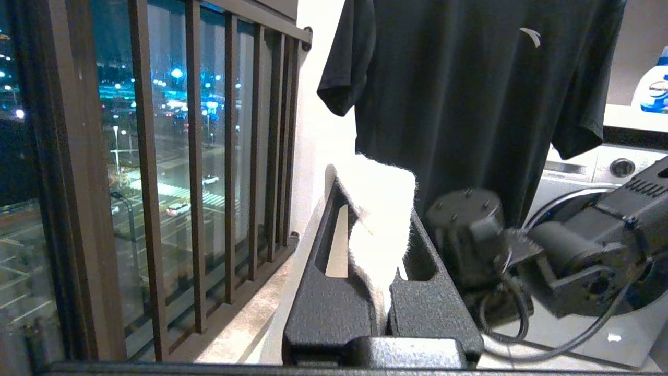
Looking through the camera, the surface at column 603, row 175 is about 111.0 centimetres away.
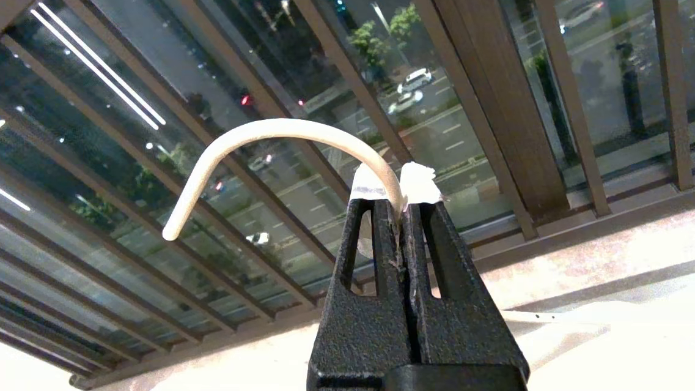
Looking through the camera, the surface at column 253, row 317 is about 109.6 centimetres away.
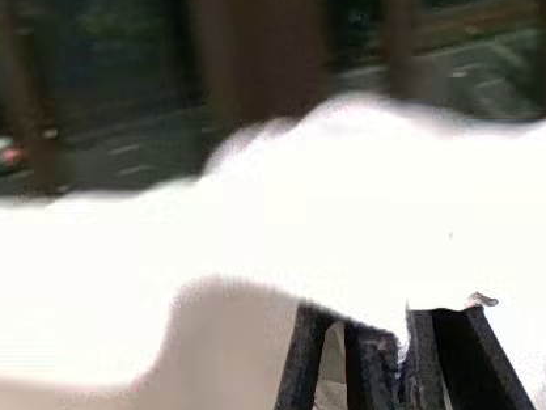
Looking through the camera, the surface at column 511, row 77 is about 63.1 centimetres away.
